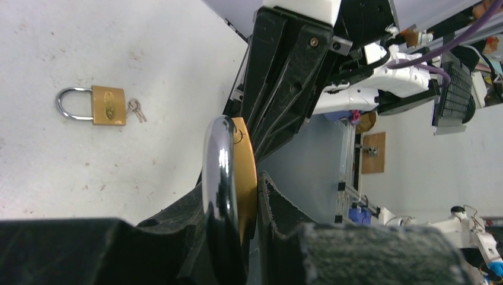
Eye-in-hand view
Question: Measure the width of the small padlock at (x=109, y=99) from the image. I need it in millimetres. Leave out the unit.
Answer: 57

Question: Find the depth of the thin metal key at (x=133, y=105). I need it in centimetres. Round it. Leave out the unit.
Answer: 48

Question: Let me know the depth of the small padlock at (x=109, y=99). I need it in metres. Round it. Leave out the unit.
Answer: 0.44

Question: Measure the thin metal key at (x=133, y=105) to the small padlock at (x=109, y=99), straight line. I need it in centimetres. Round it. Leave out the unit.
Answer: 5

